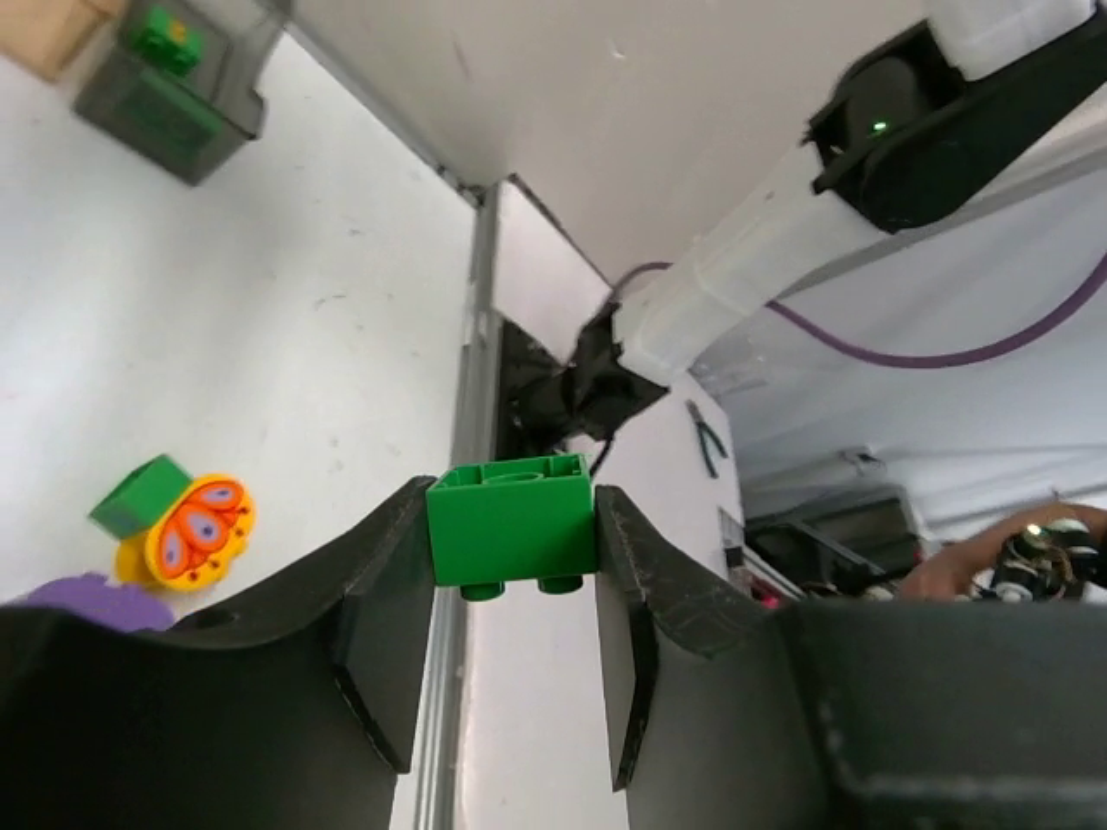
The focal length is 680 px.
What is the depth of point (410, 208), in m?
0.608
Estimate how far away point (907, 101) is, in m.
0.356
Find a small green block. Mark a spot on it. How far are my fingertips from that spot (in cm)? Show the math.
Where the fingertips would meet: at (516, 498), depth ≈ 14.9 cm
Small green block: at (132, 509), depth ≈ 30.4 cm
Forward = object depth − fingertip depth = 30.4 − 14.9 = 15.5 cm
Right of the fingertips ≈ -17.9 cm
Down from the fingertips ≈ 2.3 cm
Distance = √(forward² + right² + down²) = √(15.5² + (-17.9)² + 2.3²) = 23.8 cm
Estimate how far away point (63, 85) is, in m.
0.373
